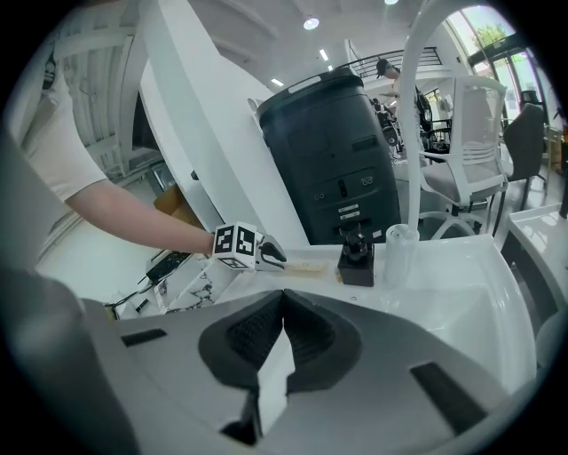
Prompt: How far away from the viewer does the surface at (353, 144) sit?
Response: 47.8 centimeters, roughly.

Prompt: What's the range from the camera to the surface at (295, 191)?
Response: About 65.2 centimeters from the camera.

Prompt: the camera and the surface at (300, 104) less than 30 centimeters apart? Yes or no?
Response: No.

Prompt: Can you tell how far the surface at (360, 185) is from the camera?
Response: Approximately 55.5 centimeters.

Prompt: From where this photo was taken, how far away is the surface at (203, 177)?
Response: Its depth is about 45.9 centimeters.

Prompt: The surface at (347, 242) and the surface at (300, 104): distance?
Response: 56.0 centimeters or so.

